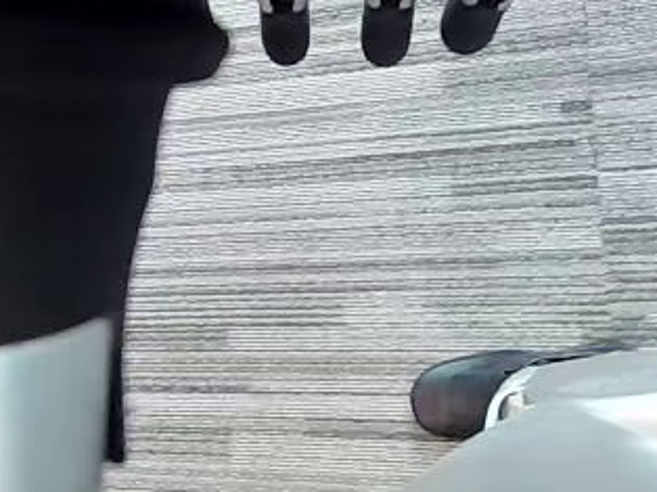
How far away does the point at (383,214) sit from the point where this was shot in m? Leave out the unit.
0.620
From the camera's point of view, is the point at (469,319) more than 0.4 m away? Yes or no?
Yes.
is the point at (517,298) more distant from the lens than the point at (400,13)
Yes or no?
Yes.
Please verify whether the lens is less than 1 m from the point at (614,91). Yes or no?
Yes.
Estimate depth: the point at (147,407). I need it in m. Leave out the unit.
0.648
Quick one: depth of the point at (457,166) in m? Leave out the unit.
0.611
